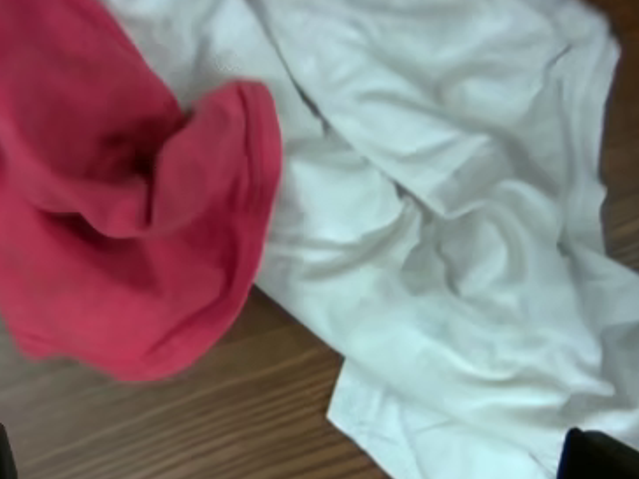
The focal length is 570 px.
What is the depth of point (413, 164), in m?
0.26
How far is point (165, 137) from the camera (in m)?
0.26
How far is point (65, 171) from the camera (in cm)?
24.2
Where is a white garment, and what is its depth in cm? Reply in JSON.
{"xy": [511, 343], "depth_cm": 26.8}
